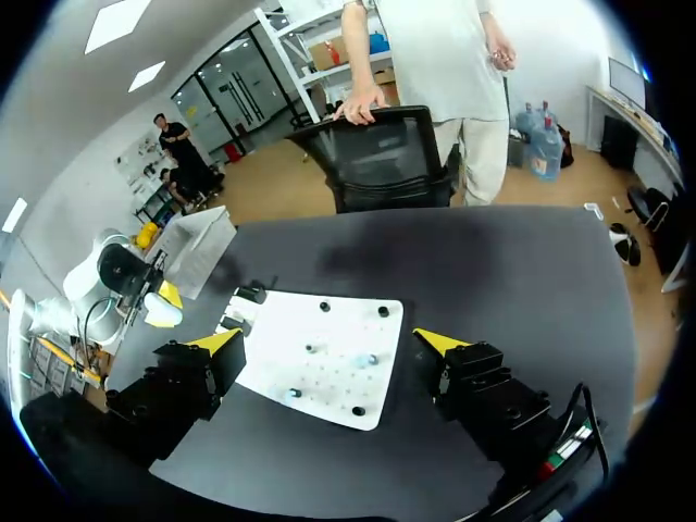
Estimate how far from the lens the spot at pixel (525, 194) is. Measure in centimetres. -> 113.3cm
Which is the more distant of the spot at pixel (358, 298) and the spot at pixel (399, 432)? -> the spot at pixel (358, 298)
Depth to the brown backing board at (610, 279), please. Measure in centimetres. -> brown backing board not visible
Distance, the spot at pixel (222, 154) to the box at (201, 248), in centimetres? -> 505.5cm
